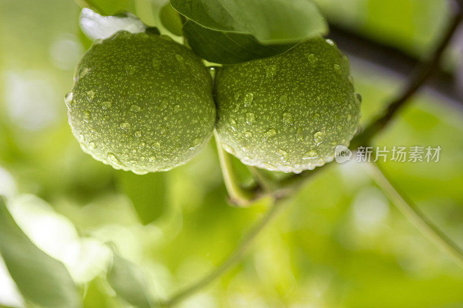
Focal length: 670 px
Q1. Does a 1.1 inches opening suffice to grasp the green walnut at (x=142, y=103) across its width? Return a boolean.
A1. false

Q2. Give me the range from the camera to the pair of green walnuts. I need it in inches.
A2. 8.2 inches

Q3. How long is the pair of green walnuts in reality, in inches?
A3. 3.7 inches

